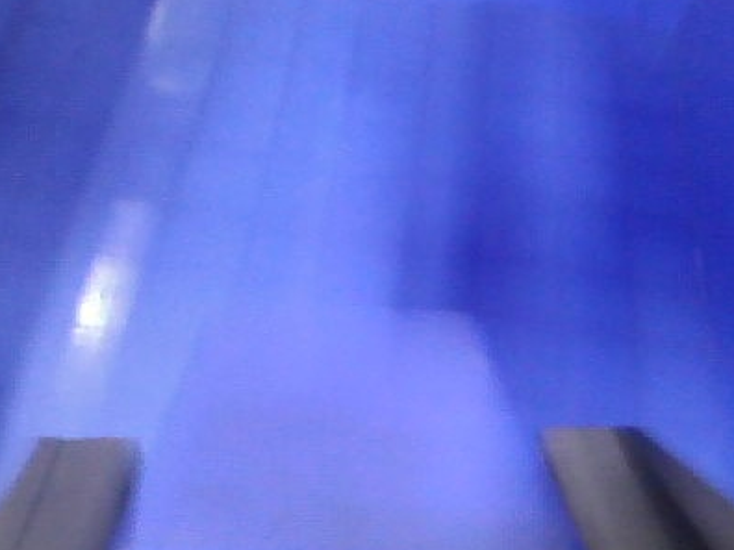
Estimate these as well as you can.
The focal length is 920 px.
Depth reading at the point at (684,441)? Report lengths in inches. Somewhere near 13.4 inches.
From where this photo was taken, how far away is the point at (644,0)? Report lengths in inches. Around 17.4 inches.
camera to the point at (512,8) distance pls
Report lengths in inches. Estimated at 17.5 inches.
